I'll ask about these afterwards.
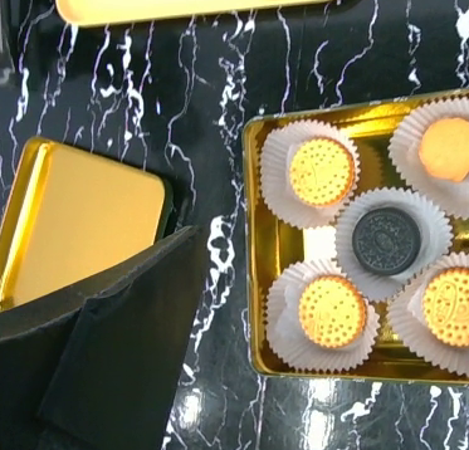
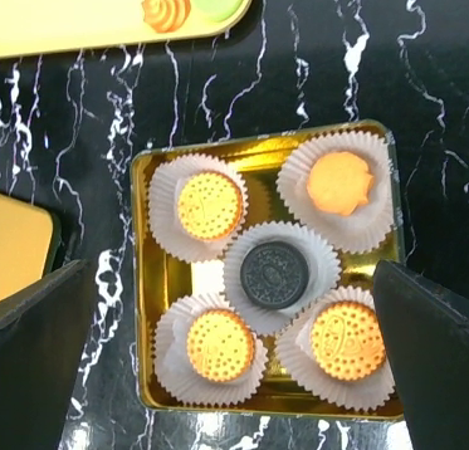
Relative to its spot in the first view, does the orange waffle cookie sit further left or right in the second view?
Left
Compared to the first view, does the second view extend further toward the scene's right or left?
Right
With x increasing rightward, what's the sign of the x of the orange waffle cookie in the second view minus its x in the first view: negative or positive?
Negative
